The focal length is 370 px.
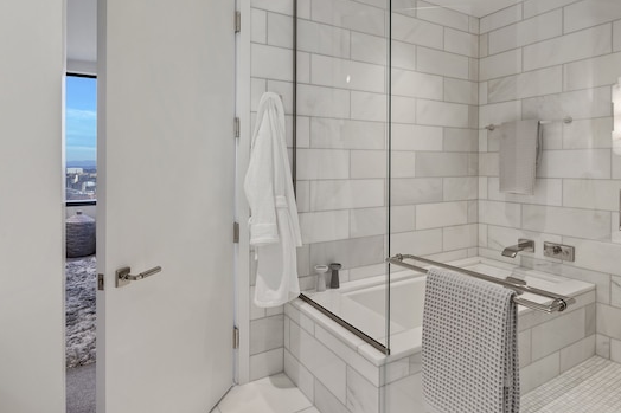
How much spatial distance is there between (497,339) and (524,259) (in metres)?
0.24

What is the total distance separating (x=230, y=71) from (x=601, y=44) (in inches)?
63.6

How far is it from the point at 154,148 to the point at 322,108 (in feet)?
2.76

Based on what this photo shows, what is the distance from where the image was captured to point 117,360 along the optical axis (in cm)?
136

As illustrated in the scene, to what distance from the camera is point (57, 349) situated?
128 centimetres

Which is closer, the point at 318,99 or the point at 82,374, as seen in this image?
the point at 318,99

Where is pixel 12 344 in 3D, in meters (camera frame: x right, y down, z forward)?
(-0.92, 0.43, 1.21)

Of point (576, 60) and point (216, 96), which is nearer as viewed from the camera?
point (576, 60)

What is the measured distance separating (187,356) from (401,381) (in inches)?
37.6

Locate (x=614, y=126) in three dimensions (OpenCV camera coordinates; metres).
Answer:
(0.70, -0.19, 0.80)

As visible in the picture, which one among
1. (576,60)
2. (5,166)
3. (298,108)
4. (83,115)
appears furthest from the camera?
(83,115)

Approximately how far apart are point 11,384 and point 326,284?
48.9 inches

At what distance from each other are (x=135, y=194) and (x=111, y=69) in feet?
1.43

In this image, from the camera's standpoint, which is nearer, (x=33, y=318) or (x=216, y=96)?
(x=33, y=318)

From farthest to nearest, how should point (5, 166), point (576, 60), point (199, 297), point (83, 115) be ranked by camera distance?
point (83, 115)
point (199, 297)
point (5, 166)
point (576, 60)

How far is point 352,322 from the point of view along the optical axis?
1663mm

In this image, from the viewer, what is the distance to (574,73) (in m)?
0.88

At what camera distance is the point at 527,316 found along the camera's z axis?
0.98m

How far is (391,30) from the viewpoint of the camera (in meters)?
1.42

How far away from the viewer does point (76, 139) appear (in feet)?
12.2

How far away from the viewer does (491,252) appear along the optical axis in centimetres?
110

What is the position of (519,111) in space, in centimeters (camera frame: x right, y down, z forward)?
(61, -28, 103)

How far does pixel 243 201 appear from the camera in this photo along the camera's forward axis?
6.68 ft
